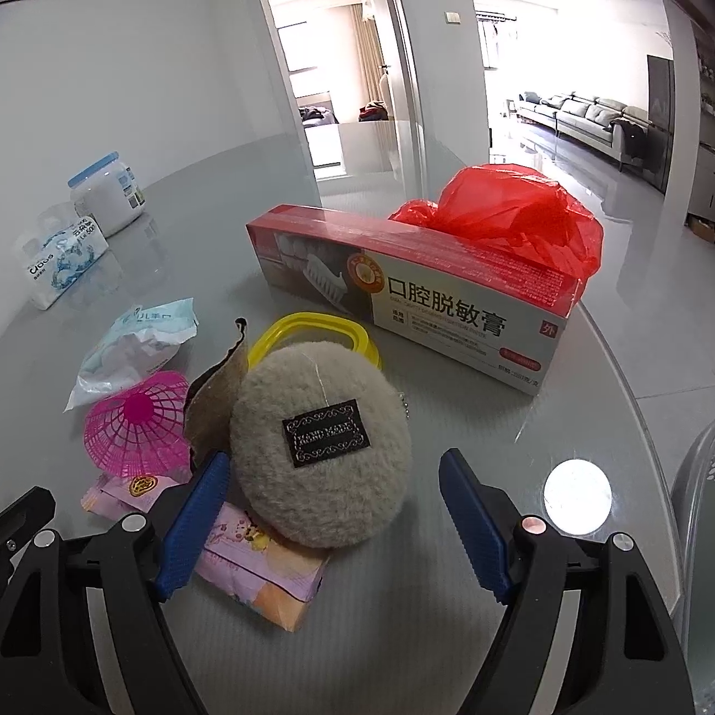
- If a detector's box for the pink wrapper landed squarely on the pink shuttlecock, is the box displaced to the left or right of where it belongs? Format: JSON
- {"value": "left"}
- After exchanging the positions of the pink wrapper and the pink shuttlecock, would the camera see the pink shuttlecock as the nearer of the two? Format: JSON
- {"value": "yes"}
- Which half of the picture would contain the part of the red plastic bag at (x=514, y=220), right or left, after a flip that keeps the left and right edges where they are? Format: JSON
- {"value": "right"}
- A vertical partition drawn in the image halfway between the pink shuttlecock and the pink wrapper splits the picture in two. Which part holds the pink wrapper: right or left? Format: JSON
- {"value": "right"}
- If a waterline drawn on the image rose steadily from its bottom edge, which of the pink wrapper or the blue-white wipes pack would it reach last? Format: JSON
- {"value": "the blue-white wipes pack"}
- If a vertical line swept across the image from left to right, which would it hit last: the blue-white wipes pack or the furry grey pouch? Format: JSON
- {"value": "the furry grey pouch"}
